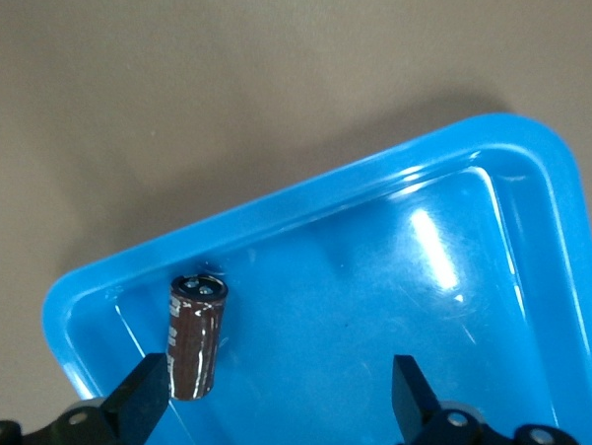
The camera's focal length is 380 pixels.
depth from camera for the surface at (120, 101)
(a) 12.0 in (b) 7.6 in
Answer: b
Find the distance between the surface at (245, 412) and the camera.
(a) 5.0 in (b) 9.1 in (c) 2.8 in (d) 16.5 in
Answer: b
Is the surface at (578, 94) located more distant from the camera compared to the surface at (228, 429)?
(a) No (b) Yes
Answer: a
distance from camera to the surface at (415, 308)?
(a) 8.0 in (b) 14.8 in
Answer: a
Can you estimate how far the surface at (228, 429) is from the surface at (415, 308)?
(a) 5.5 in (b) 3.4 in
Answer: a
Measure the straight-line distance from the surface at (590, 72) to the surface at (120, 101).
(a) 8.7 in (b) 12.8 in
Answer: a
How far back from the lens is the surface at (590, 72)?
(a) 3.1 in (b) 1.5 in (c) 6.6 in
Answer: c
